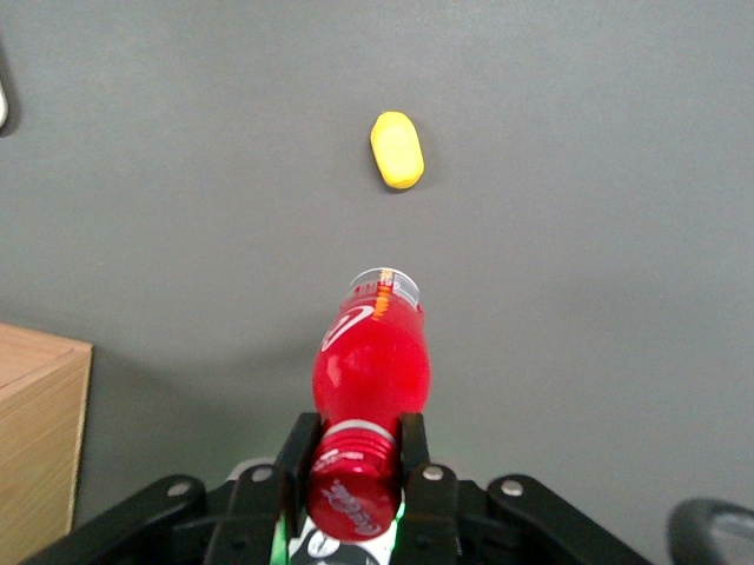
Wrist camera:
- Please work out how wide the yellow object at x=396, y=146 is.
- About 0.049 m across.
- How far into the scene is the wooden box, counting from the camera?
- 0.493 m or so.
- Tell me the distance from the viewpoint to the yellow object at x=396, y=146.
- Depth: 0.481 m.
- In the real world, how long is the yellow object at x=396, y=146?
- Estimated 0.081 m.
